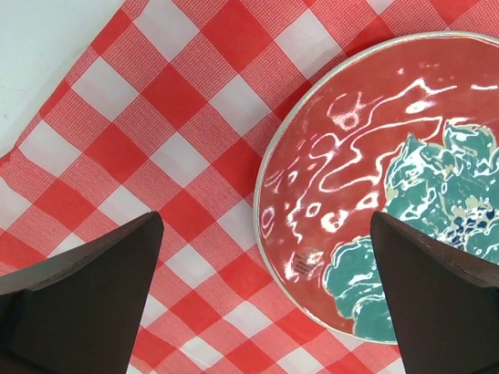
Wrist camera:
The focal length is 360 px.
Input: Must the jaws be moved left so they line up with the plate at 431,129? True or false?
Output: False
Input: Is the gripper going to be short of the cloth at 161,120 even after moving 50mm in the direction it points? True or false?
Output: True
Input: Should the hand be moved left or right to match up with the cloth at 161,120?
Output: Left
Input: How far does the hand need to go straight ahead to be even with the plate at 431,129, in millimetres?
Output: 87mm
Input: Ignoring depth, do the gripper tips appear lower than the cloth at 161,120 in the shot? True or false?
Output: True
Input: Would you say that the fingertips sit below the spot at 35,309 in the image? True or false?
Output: False
